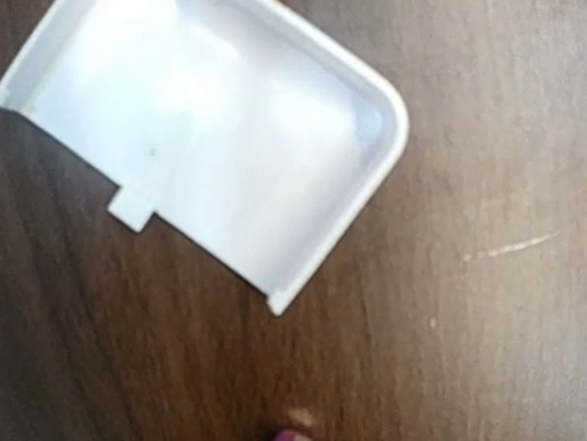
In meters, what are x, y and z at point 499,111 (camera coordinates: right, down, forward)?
(0.036, -0.019, 0.085)

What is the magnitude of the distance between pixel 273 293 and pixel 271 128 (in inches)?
1.04

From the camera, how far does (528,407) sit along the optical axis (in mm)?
91

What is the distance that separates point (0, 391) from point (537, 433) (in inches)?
4.19

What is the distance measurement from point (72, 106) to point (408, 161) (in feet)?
0.18

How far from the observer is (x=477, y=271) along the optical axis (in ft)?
0.29

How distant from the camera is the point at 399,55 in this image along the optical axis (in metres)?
0.08

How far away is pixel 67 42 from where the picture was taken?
3.06 inches

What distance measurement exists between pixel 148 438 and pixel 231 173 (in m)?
0.05

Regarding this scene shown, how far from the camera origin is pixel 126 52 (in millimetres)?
78

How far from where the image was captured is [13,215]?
0.08 metres

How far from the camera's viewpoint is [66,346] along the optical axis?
0.09 m

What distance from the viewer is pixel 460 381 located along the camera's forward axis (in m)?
0.09

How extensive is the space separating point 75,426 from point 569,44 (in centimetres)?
11.6

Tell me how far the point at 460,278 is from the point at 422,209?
0.54 inches

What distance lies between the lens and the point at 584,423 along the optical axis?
9.2 centimetres

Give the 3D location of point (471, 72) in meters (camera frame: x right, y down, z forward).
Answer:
(0.030, -0.026, 0.084)

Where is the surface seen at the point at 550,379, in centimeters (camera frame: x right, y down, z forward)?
(5.0, 3.0, 9.0)
